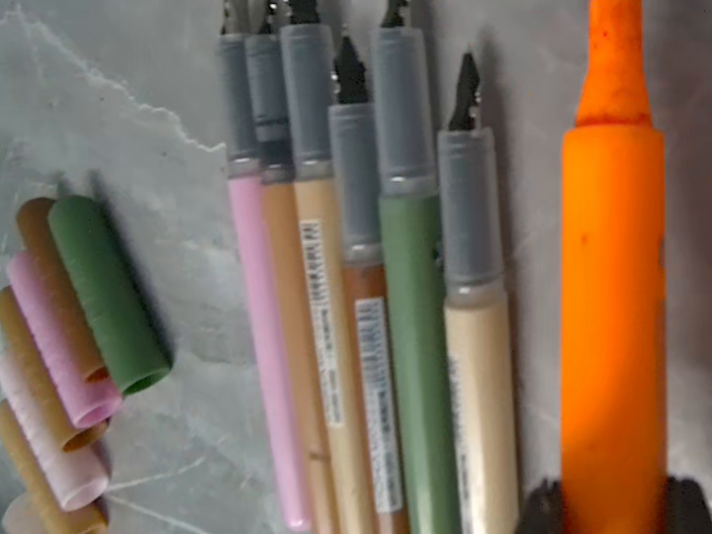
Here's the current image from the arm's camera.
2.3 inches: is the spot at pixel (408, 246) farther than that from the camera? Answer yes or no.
yes

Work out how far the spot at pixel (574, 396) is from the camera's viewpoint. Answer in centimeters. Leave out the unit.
9.0

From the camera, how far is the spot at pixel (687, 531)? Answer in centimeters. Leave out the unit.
7.8

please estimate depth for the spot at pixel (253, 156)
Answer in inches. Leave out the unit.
6.6

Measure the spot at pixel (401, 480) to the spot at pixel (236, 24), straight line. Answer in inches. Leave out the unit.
4.1

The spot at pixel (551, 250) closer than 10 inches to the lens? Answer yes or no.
yes

